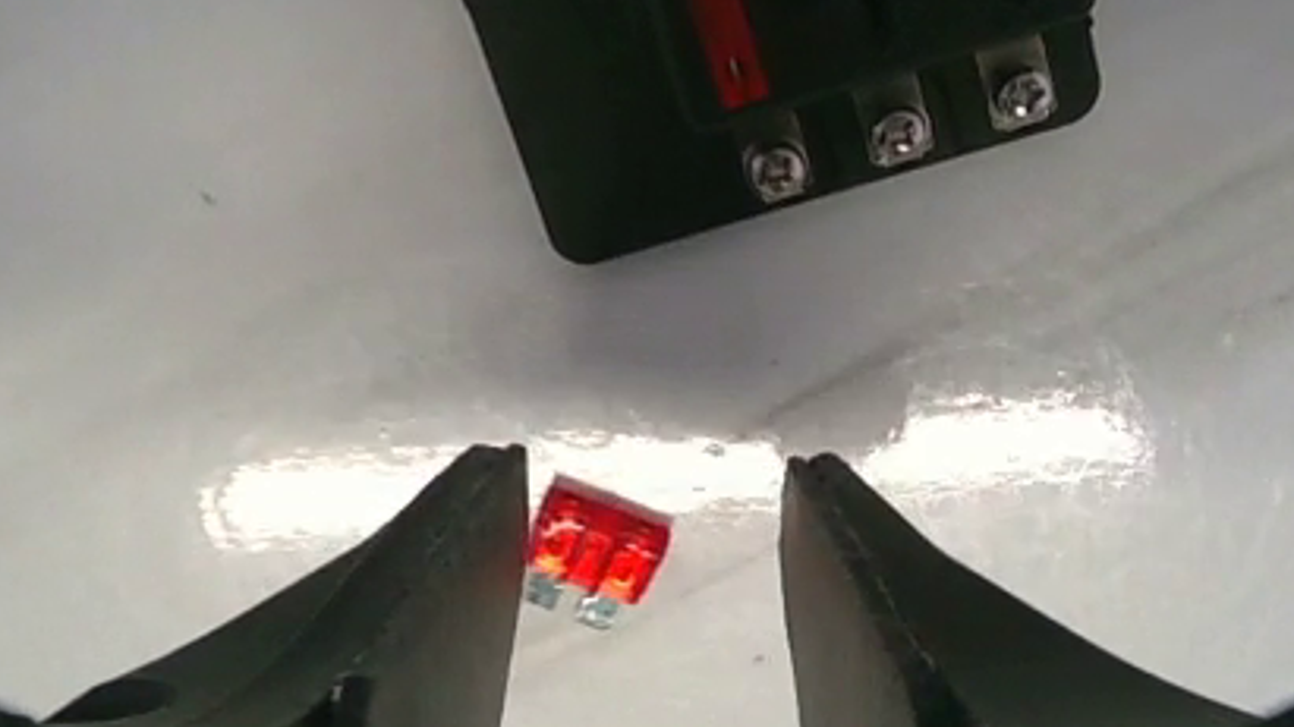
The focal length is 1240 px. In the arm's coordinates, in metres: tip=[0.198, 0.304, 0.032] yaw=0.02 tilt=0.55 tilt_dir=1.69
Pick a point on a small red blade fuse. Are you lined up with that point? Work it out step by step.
Small red blade fuse: at (593, 542)
Spot straight below the gripper: (646, 405)
Offset right in the picture: about -0.008 m
Offset up in the picture: about -0.021 m
Picture right, in the arm's axes = (cos(yaw), sin(yaw)) = (cos(0.02), sin(0.02)) = (1.000, 0.020)
Picture up, in the arm's axes = (-sin(yaw), cos(yaw)) = (-0.020, 1.000)
Move = offset right * picture right + offset up * picture up = -0.008 * (1.000, 0.020) + (-0.021) * (-0.020, 1.000) = (-0.008, -0.021) m
New position = tip + move = (0.198, 0.304) + (-0.008, -0.021) = (0.190, 0.283) m
Length of the move = sqrt((-0.008)^2 + (-0.021)^2) = 0.022 m
Lined up (within 0.02 m)? 0.022 >= 0.02, so no
